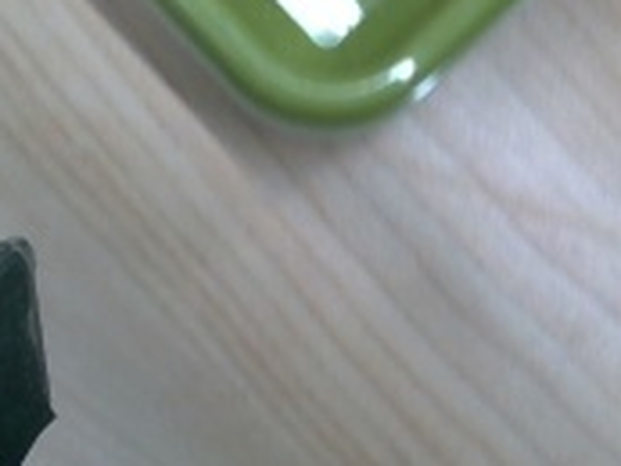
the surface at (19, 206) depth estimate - 16.3cm
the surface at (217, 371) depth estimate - 16.5cm
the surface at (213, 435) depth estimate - 16.5cm
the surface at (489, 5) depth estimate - 11.7cm
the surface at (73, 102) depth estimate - 16.2cm
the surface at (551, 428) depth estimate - 16.5cm
